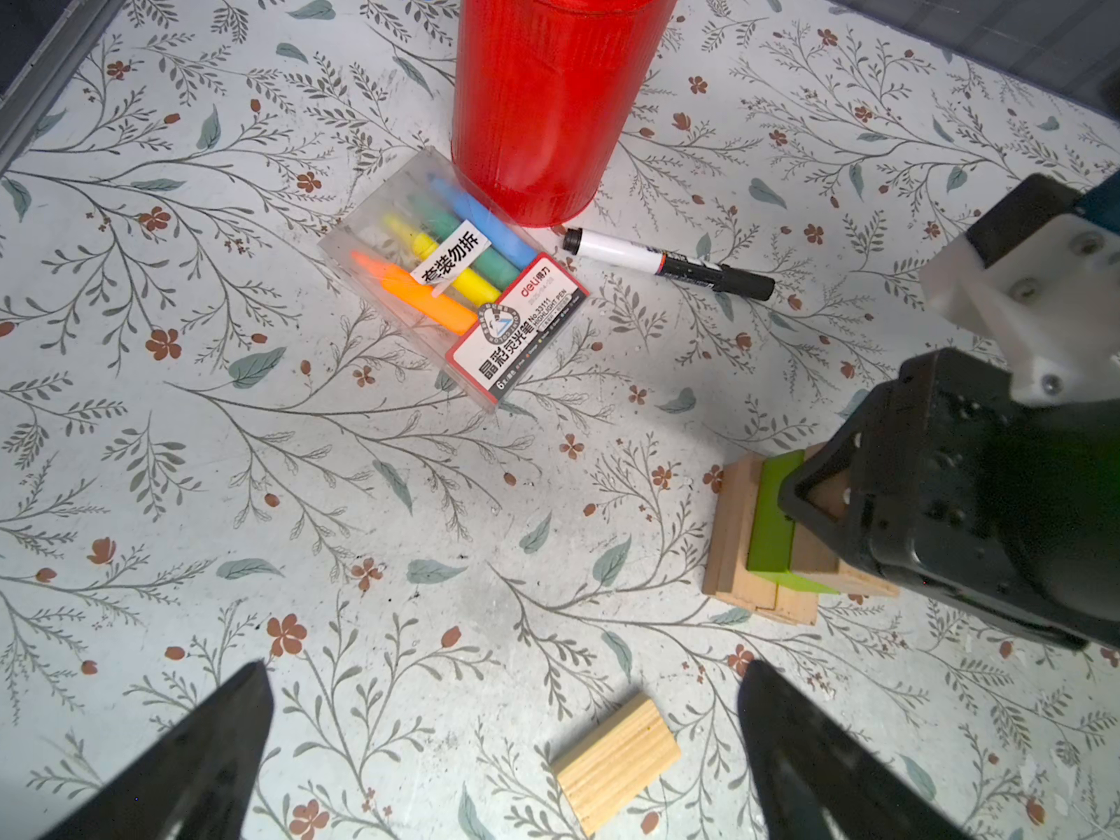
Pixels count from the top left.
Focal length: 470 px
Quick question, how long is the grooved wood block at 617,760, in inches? 2.3
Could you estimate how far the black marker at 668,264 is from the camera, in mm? 311
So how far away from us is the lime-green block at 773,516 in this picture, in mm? 245
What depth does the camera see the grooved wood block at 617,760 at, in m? 0.234
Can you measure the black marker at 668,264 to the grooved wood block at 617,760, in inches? 10.6
